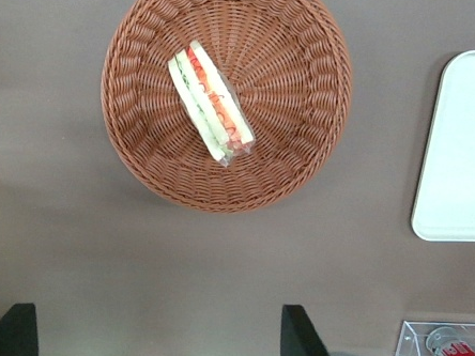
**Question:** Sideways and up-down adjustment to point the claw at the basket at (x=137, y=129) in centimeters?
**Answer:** 5.7 to the left and 5.1 up

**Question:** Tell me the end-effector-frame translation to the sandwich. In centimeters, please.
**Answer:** 3.5 to the right, 8.3 up and 30.8 forward

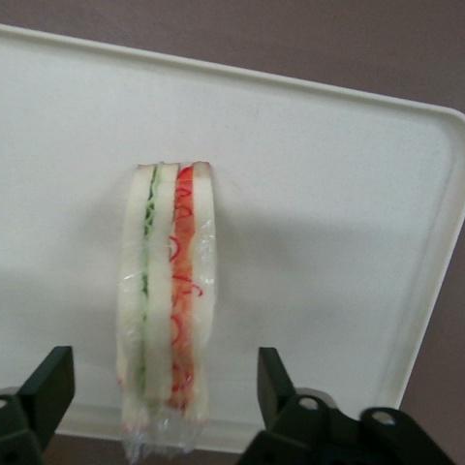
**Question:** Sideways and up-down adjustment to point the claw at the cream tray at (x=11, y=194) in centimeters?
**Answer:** 10.8 to the left and 6.6 up

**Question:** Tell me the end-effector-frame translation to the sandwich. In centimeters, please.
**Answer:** 0.1 to the left, 2.0 up and 1.6 forward

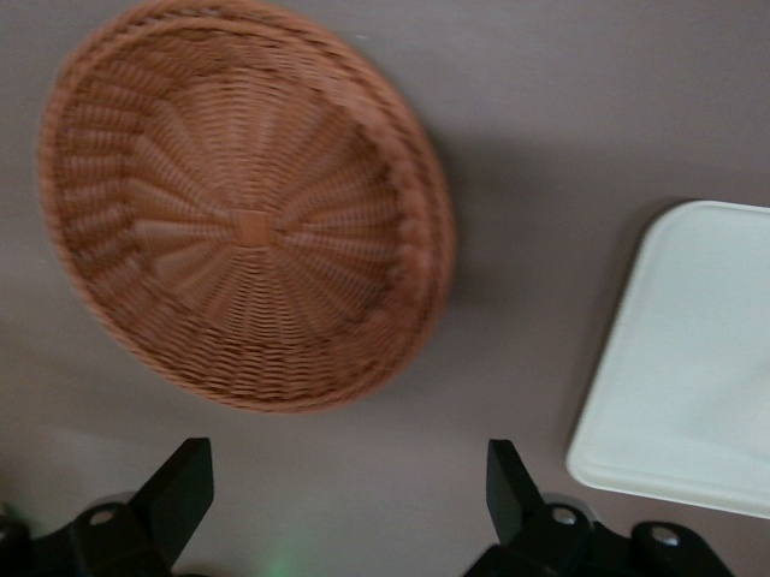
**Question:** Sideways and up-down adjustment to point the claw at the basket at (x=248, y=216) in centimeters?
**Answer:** 9.3 to the left and 7.8 up

